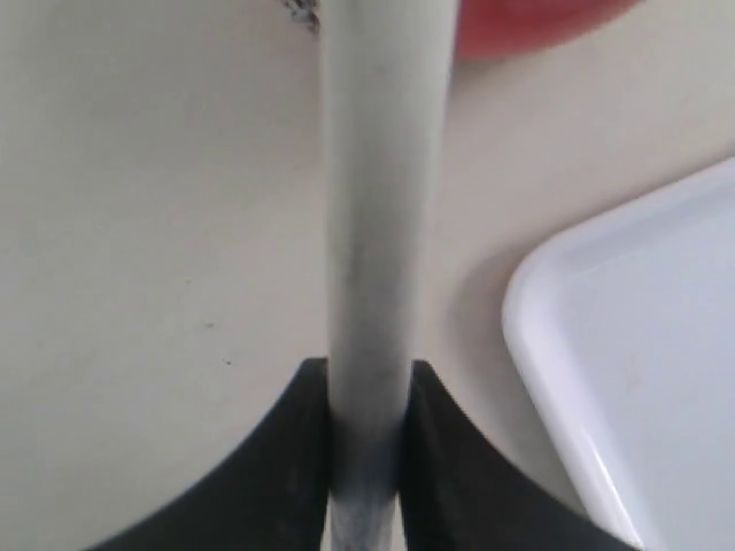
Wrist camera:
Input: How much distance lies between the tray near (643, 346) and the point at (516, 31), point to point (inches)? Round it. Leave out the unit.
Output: 5
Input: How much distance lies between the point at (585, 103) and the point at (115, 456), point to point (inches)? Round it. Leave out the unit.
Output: 9
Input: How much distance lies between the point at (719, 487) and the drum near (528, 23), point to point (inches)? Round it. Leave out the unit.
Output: 7
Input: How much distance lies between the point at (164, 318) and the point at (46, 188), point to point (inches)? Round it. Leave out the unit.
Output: 3
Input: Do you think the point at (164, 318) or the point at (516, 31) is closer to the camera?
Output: point at (516, 31)
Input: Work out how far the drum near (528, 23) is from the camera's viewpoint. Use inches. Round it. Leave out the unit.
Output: 6
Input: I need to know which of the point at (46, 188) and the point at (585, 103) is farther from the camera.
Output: point at (46, 188)
